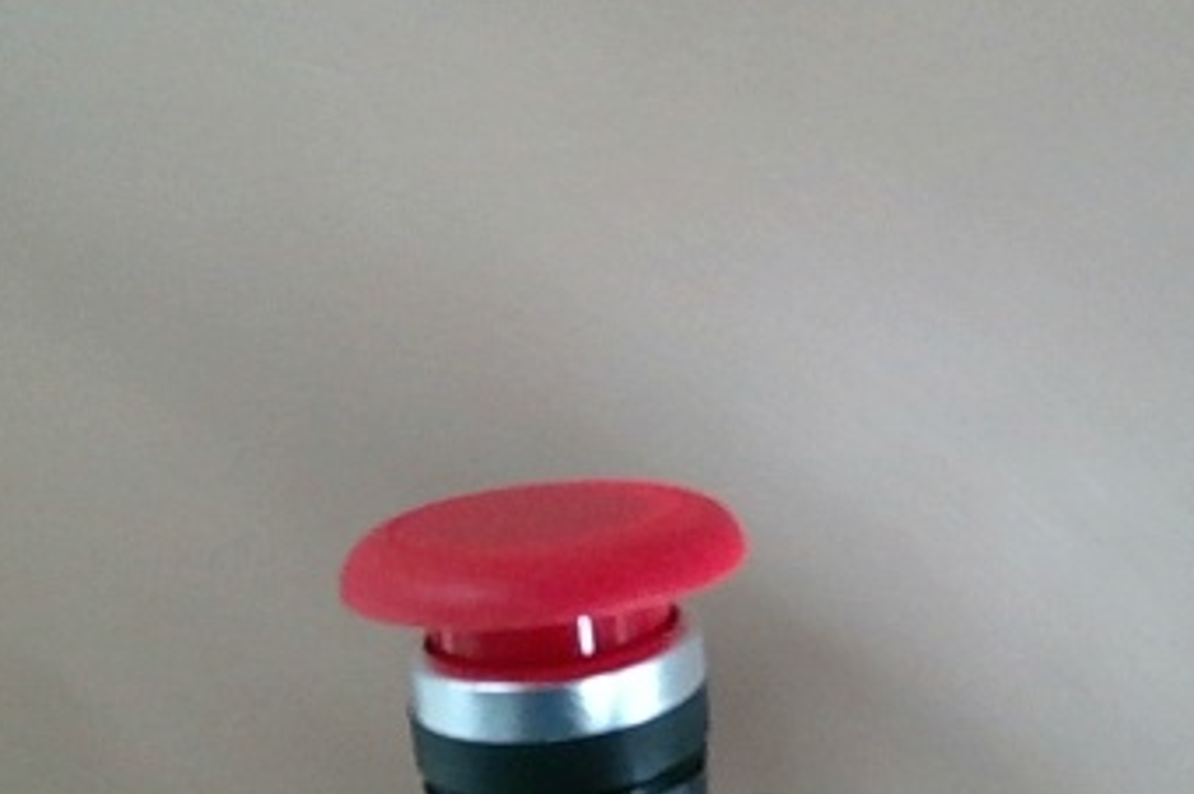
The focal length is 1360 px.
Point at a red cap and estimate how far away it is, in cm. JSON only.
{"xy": [547, 554], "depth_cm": 13.3}
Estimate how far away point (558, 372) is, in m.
0.378
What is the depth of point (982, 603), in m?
0.369
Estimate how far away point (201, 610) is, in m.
0.390
